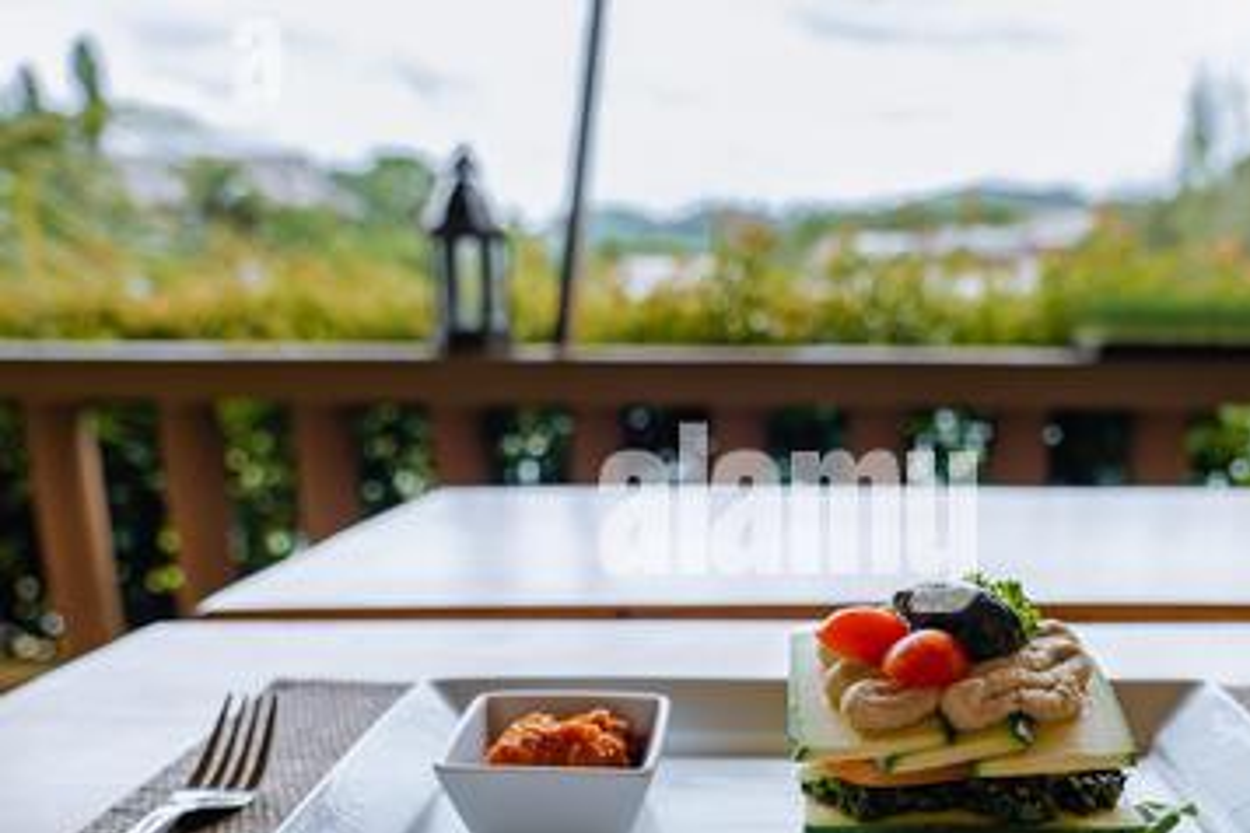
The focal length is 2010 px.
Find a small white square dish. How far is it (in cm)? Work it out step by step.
Position in the image: (551, 785)
Edge pixels: (442, 785), (660, 757)
Apparent size = sqrt((660 - 442)^2 + (785 - 757)^2) = 220 px
Actual size: about 5.4 cm
Depth = focal length * actual size / apparent size = 2010 * 5.4 / 220 = 49.3 cm
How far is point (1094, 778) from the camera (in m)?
0.47
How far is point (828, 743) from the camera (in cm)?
47.5
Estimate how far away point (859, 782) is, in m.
0.47
